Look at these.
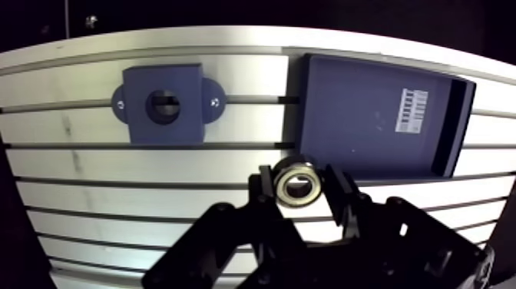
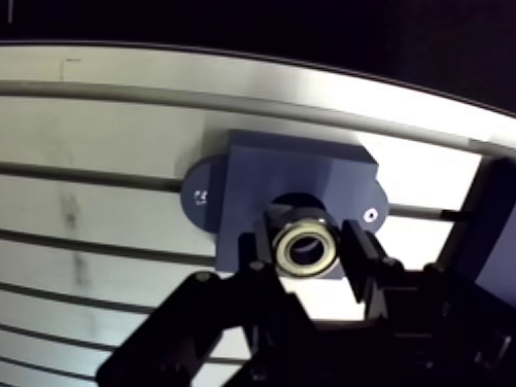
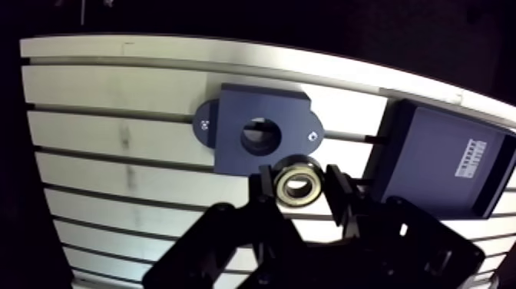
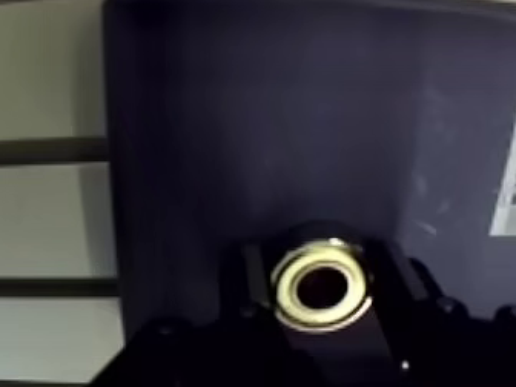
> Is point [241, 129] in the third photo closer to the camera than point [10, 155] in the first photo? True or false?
True.
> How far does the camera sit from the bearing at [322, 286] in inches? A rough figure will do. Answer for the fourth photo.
About 7 inches.
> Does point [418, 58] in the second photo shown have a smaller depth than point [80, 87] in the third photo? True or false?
True.
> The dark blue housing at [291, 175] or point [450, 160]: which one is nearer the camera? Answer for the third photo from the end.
The dark blue housing at [291, 175].
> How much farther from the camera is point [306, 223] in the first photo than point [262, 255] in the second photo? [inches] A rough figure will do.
8 inches.
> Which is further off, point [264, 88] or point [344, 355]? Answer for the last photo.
Point [344, 355].
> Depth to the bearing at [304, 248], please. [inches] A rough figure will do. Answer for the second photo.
About 7 inches.
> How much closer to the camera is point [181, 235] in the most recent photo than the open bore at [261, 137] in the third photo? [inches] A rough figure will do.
3 inches.
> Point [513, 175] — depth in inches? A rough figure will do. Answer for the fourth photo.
About 7 inches.
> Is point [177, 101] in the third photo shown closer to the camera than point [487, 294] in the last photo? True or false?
False.
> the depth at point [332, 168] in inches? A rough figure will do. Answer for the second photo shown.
About 8 inches.
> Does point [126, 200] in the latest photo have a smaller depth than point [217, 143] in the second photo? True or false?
True.
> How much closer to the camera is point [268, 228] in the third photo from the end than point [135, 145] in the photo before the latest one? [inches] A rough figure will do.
4 inches.
